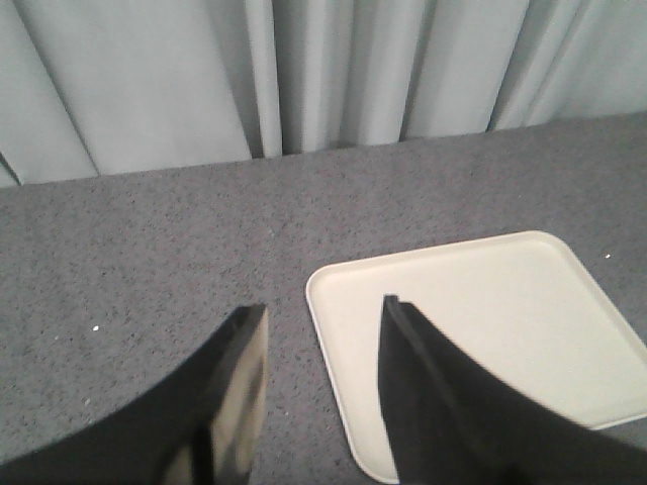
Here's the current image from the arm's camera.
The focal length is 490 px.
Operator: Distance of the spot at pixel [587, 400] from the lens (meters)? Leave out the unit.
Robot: 0.446
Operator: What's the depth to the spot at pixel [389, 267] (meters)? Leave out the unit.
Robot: 0.543
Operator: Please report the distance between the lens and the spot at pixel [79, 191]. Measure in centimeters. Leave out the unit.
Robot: 60.1
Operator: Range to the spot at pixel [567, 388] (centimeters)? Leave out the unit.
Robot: 45.4
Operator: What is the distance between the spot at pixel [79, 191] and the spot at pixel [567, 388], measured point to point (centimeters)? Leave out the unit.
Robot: 56.8
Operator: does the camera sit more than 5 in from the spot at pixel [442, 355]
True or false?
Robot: false
